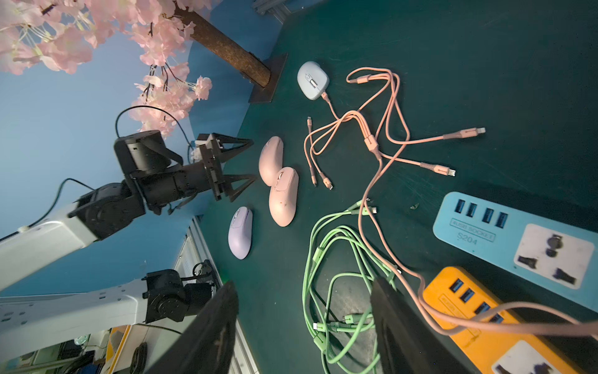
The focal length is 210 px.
- How far away from the viewer does the surface at 286,323 sit?
- approximately 0.353 m
- i need the depth for the surface at 349,12
- approximately 0.476 m
- Estimate the true distance between the surface at 467,77 and the surface at 349,12.
- approximately 0.325 m
- Depth reading at the surface at 531,248?
- approximately 0.171 m
- Tell me how much more distant the surface at 78,148 is than the surface at 329,125.
- approximately 0.123 m
- Could you tell me how far apart the surface at 78,148 and the surface at 341,190 really are?
- approximately 0.663 m
- Could you estimate how far the surface at 467,77 is from the camera?
- approximately 0.268 m
